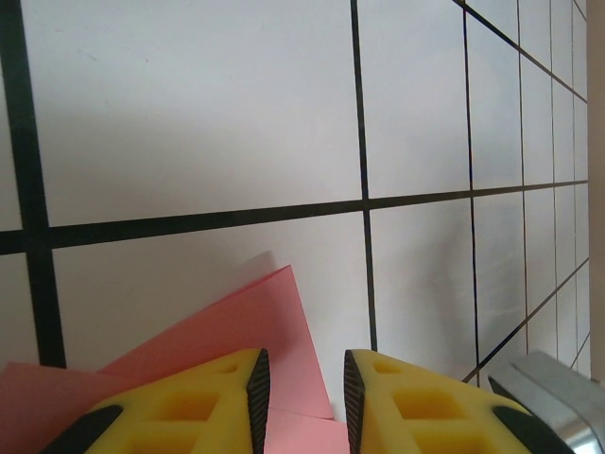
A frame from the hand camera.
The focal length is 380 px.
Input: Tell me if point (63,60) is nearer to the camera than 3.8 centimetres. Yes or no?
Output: no
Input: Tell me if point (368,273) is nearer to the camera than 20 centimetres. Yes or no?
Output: yes
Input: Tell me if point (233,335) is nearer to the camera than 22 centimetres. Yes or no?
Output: yes
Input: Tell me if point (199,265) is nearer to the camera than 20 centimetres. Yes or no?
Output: yes
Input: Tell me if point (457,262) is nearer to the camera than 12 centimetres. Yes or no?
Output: no
